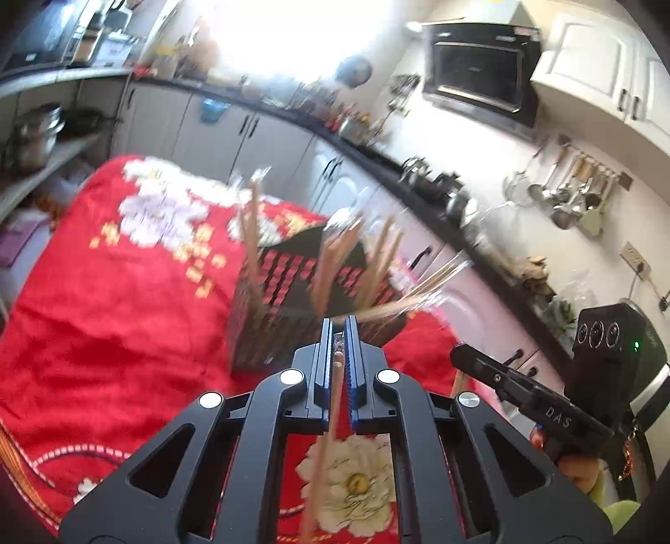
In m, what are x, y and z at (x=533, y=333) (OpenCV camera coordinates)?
(0.430, 0.143, 0.423)

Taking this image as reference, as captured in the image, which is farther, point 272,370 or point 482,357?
point 272,370

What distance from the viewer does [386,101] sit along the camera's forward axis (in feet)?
5.917

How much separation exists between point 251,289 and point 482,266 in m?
0.558

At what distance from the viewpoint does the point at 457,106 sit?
1.172m

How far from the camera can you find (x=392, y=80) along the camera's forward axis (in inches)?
69.43

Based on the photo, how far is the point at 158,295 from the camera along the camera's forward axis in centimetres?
25.6

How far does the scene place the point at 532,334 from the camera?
426 mm

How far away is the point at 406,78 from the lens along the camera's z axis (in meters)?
1.630

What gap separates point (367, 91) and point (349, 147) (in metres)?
1.178

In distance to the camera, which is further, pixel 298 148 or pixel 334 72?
pixel 334 72

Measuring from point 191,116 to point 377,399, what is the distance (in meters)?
1.606

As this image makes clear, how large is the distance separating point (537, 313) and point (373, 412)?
548 millimetres

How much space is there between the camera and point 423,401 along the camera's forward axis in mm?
64

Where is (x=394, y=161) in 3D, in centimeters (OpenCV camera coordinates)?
(30.9, -54.2, 122.9)

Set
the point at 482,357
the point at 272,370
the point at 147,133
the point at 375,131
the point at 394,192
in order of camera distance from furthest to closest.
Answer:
the point at 375,131
the point at 147,133
the point at 394,192
the point at 272,370
the point at 482,357

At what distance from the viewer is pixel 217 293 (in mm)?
312

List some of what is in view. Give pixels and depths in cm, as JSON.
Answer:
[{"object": "oven", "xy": [477, 70], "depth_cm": 91.8}]
